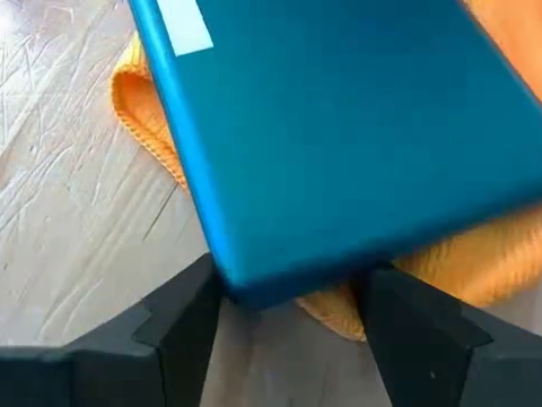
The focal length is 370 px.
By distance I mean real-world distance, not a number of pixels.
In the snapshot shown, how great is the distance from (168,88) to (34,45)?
0.07 m

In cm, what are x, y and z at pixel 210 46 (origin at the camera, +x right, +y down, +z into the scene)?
(-1.9, -4.8, 11.1)

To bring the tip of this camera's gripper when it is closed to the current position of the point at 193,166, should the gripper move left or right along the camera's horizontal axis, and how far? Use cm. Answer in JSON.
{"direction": "left", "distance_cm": 2.6}

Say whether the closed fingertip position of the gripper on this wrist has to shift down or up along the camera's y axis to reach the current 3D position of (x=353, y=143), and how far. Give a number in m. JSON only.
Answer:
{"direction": "up", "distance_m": 0.037}

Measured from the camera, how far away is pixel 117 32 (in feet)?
0.44

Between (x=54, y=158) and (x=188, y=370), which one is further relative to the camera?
(x=54, y=158)

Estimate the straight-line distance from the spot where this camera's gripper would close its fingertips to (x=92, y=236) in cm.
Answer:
6.2

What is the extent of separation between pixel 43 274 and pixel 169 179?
0.160ft

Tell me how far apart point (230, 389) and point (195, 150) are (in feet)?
0.22

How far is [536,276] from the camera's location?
0.11 meters

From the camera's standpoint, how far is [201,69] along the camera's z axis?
0.11 m

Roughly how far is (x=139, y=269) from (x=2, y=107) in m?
0.08

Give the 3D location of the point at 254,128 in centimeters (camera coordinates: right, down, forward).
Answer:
(-0.5, -2.1, 10.3)

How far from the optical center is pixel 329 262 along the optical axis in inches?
3.64

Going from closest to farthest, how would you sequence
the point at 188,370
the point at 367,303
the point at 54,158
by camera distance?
the point at 188,370 → the point at 367,303 → the point at 54,158

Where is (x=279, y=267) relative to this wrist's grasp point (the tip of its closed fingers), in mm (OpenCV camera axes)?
(-2, -4, -19)

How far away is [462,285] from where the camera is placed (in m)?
0.11

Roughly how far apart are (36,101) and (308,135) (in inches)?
3.87

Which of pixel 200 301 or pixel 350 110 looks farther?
pixel 350 110

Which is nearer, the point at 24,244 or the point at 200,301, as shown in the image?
the point at 200,301

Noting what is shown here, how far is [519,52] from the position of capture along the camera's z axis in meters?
0.13

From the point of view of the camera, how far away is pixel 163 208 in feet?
0.38

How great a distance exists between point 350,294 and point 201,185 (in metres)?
0.05

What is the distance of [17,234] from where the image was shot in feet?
0.37

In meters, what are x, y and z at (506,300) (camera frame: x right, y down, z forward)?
(0.069, 0.028, 0.109)

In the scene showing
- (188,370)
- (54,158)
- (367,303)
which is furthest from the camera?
(54,158)

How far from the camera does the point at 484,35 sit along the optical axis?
120 millimetres
